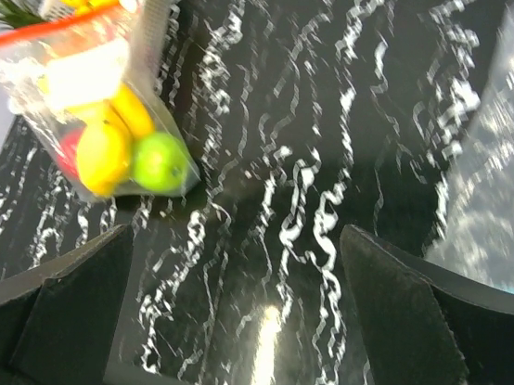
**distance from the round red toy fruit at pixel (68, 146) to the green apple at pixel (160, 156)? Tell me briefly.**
About 13.3 centimeters, straight-line.

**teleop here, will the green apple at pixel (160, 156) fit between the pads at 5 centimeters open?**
no

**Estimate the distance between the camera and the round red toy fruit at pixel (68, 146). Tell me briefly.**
Looks like 47.5 centimeters.

